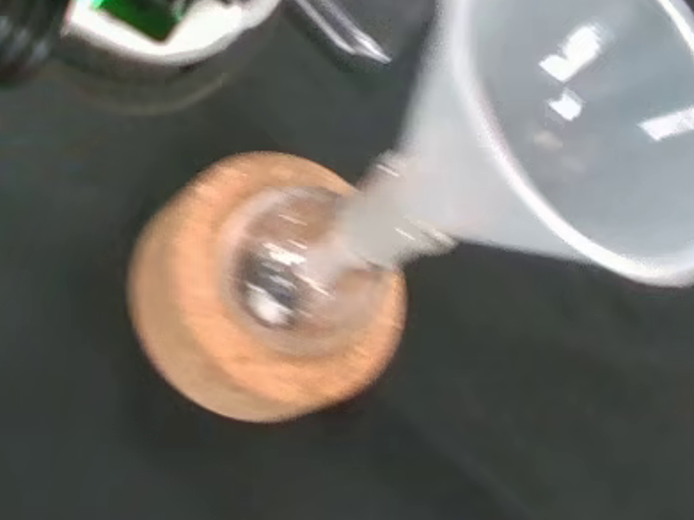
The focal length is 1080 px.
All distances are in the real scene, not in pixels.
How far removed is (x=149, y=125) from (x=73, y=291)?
0.06m

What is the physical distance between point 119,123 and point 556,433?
0.627ft

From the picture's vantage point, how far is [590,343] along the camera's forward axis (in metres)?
0.42

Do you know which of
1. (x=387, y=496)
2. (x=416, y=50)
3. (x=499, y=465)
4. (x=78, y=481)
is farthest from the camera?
(x=416, y=50)

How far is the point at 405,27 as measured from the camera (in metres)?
0.42

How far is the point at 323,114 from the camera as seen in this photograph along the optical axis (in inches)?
15.02

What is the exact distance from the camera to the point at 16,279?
0.996ft

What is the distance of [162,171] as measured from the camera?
0.34 m

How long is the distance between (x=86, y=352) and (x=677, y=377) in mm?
248

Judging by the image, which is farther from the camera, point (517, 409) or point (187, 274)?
point (517, 409)

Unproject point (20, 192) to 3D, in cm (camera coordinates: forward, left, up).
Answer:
(31.2, 9.4, 1.9)

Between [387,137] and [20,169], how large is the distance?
0.450 ft

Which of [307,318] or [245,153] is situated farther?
[245,153]

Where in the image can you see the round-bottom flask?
(281,272)

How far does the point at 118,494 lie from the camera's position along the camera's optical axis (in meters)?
0.30

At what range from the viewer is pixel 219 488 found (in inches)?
12.53

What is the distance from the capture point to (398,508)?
0.35 meters

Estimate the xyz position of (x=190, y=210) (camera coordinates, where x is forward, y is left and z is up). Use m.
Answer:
(0.306, 0.044, 0.014)
